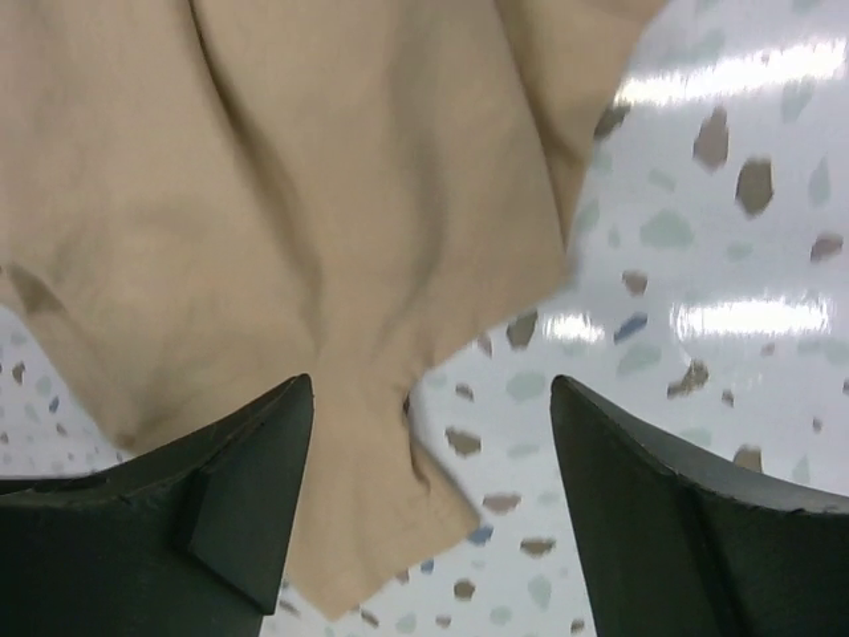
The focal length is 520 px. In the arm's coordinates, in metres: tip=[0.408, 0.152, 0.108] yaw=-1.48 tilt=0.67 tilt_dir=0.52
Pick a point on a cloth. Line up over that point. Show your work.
Cloth: pixel (258, 193)
Where the gripper would land: (499, 311)
Error right in the image ~ -0.097 m
Error up in the image ~ 0.052 m
Image right, in the arm's axes = (cos(yaw), sin(yaw)) = (cos(-1.48), sin(-1.48)) = (0.091, -0.996)
Image up, in the arm's axes = (-sin(yaw), cos(yaw)) = (0.996, 0.091)
Move = error right * image right + error up * image up = -0.097 * (0.091, -0.996) + 0.052 * (0.996, 0.091) = (0.043, 0.101) m
New position = tip + move = (0.408, 0.152) + (0.043, 0.101) = (0.451, 0.253) m
Length of the move = sqrt(0.043**2 + 0.101**2) = 0.110 m
Already lined up (within 0.02 m)? 0.110 >= 0.02, so no
